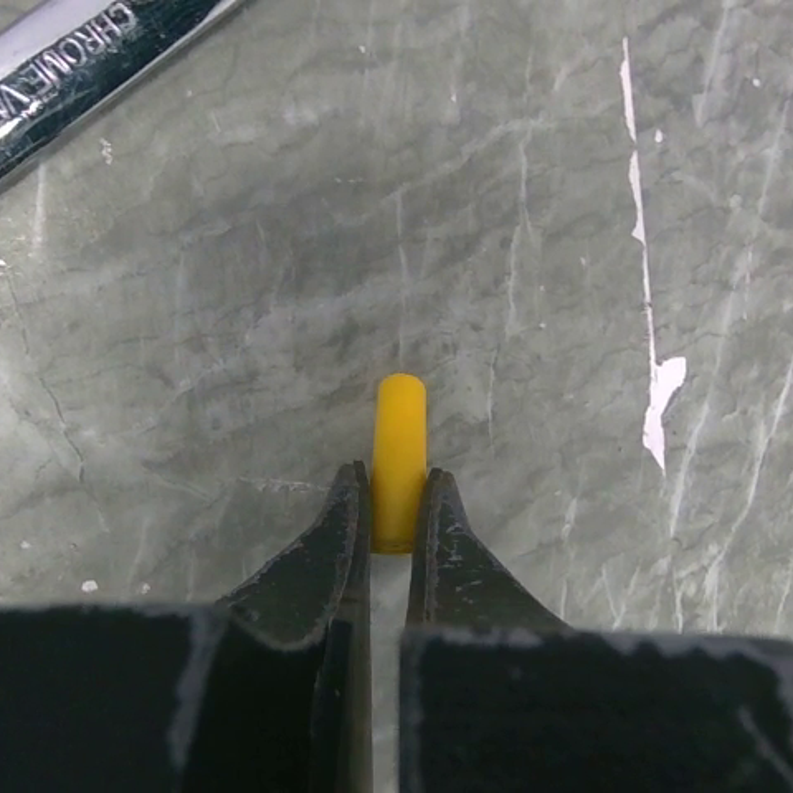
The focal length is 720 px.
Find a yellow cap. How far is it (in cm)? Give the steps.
Location: (397, 453)
Edge pixels: (372, 463), (427, 463)
Span in the image = 427 - 372 = 55 px
True span: about 1.1 cm
Depth = focal length * true span / span in the image = 720 * 1.1 / 55 = 14.4 cm
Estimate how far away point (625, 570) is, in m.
0.206
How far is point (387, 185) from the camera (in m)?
0.161
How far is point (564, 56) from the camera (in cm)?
17.3
